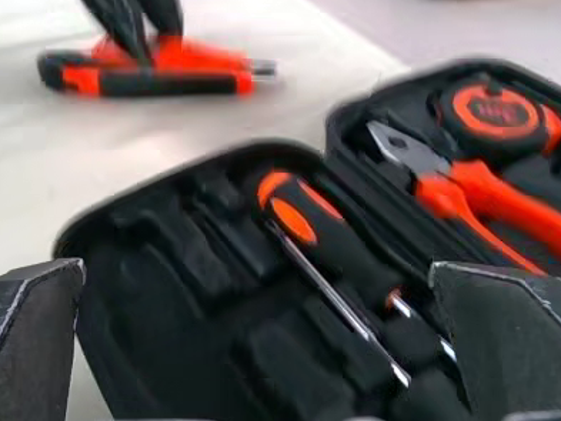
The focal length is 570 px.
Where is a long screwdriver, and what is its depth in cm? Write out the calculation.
Location: (309, 220)
Endpoints: (325, 267), (358, 235)
Size in pixels = √((358 − 325)² + (267 − 235)²) = 46 px
Actual size ≈ 2.1 cm
Depth = focal length × actual size / size in pixels = 570 × 2.1 / 46 = 26.0 cm
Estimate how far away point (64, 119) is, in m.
0.346
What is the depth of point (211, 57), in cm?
35.2
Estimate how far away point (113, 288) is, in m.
0.248
